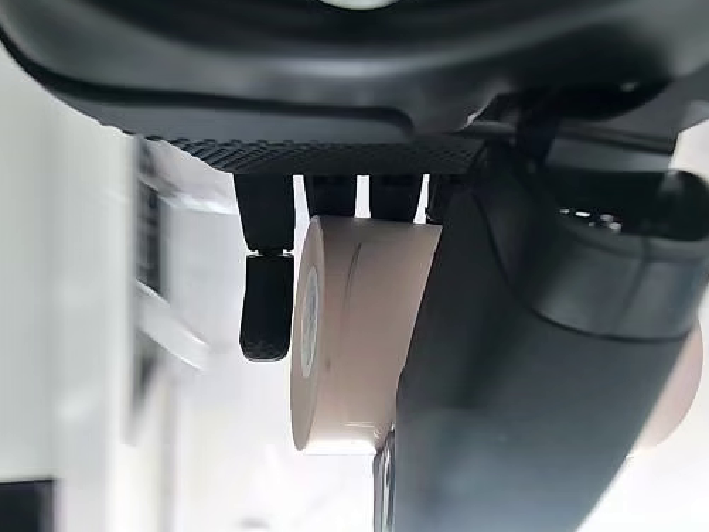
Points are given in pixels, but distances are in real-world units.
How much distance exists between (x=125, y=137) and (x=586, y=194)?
36.8cm

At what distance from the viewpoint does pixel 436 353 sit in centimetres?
7.6

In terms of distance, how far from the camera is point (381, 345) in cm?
11.0

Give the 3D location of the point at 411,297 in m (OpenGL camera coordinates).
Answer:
(0.015, -0.008, -0.112)

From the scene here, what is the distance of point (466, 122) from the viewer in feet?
0.200

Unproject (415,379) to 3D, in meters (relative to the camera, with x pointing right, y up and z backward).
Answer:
(0.012, -0.022, -0.081)

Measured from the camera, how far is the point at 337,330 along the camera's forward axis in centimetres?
10.9

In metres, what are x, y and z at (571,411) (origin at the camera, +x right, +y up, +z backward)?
(0.034, -0.023, -0.067)

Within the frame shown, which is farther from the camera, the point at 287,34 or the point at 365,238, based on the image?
the point at 365,238

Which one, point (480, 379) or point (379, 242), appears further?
point (379, 242)

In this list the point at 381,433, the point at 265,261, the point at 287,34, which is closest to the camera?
the point at 287,34

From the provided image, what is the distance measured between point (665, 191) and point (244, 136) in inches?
2.35

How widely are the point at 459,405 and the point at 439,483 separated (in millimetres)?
17

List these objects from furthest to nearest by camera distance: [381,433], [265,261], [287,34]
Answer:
1. [265,261]
2. [381,433]
3. [287,34]

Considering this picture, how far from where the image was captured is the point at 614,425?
67 mm

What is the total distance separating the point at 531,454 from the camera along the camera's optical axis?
7.2 centimetres

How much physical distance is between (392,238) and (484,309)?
5.8 cm

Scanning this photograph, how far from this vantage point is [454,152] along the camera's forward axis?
89mm

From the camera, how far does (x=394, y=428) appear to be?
98 millimetres

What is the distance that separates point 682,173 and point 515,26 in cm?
3.3

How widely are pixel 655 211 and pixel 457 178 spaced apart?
7.4 cm

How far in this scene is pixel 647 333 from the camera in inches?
2.33

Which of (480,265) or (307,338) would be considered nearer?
(480,265)
